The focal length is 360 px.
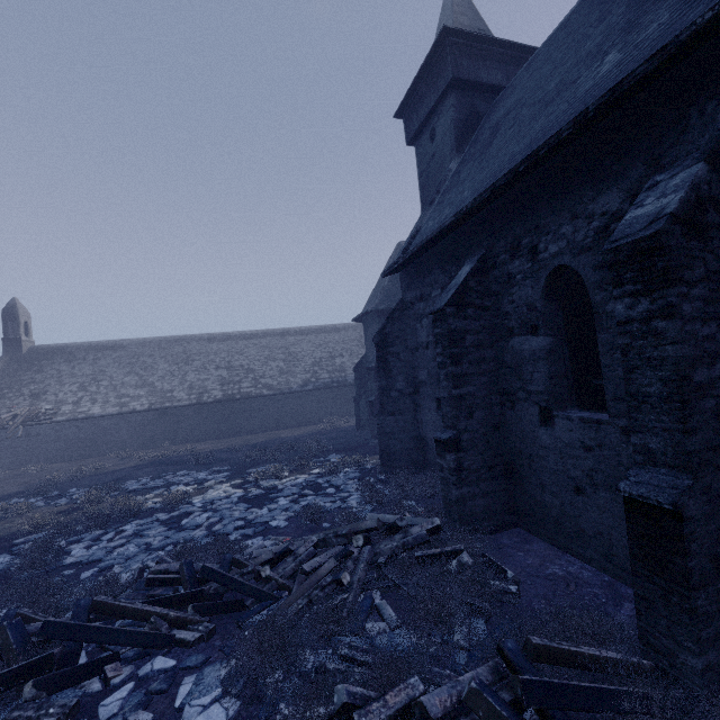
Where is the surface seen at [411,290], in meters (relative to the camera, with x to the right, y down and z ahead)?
(1.72, -2.33, 12.10)

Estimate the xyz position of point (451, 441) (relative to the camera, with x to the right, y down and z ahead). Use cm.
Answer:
(196, 174, 770)

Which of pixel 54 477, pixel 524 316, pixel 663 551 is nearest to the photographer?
pixel 663 551

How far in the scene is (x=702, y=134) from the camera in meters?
4.27

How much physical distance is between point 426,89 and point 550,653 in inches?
687

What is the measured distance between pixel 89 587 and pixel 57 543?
3.92 metres

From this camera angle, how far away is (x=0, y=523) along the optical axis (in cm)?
1259

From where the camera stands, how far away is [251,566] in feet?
21.7

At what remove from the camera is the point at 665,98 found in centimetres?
460

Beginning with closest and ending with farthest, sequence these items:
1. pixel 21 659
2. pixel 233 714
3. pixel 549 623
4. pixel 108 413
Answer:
pixel 233 714
pixel 549 623
pixel 21 659
pixel 108 413

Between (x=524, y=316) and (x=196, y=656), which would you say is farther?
(x=524, y=316)

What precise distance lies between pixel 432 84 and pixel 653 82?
11686 mm

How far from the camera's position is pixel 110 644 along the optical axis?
531 centimetres

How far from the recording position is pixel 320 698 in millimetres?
3908

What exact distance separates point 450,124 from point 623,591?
47.9 ft

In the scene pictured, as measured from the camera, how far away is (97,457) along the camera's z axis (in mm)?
25078

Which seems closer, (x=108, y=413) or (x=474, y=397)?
(x=474, y=397)

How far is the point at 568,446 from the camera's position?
6.53 metres

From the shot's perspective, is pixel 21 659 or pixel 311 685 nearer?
pixel 311 685

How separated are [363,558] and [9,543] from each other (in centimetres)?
1121

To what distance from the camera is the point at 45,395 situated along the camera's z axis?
86.9ft

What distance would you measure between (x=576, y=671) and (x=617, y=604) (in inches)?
75.3

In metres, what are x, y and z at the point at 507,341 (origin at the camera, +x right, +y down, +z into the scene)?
(3.21, -0.40, 7.81)
